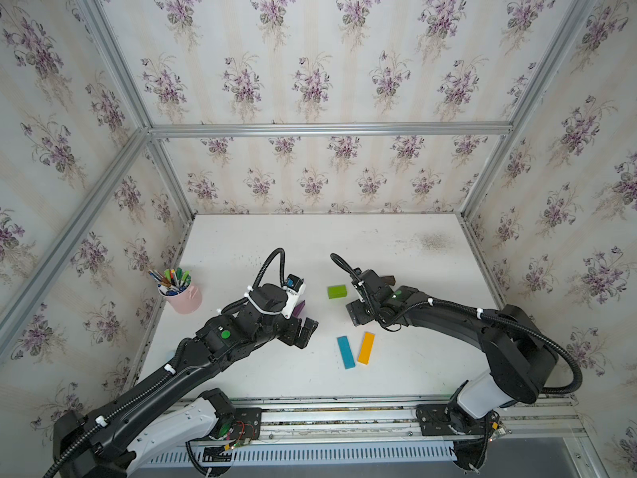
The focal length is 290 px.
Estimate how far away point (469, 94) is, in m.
0.915
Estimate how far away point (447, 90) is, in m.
0.906
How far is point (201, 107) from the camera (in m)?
0.927
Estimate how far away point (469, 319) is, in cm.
50.7
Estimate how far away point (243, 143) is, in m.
1.025
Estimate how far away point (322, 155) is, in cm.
107.5
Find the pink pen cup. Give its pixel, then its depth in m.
(188, 301), 0.881 m
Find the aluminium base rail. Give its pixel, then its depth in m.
(361, 431), 0.737 m
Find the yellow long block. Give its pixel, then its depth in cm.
(366, 349), 87.5 cm
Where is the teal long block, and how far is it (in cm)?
(343, 343), 87.3 cm
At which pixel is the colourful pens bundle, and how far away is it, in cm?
(175, 282), 90.1 cm
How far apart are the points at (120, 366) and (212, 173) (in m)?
0.693
